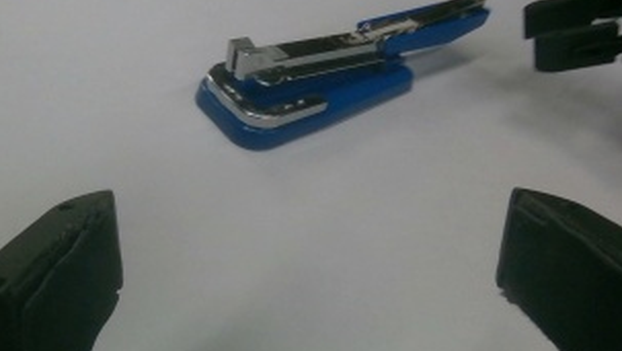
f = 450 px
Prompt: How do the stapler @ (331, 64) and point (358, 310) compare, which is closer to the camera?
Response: point (358, 310)

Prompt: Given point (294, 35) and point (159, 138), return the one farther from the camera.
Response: point (294, 35)

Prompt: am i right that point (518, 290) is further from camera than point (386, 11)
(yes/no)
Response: no

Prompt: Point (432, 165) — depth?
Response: 24.0 cm

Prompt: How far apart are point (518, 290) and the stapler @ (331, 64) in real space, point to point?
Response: 17.5 cm

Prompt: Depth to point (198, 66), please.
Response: 25.8 cm

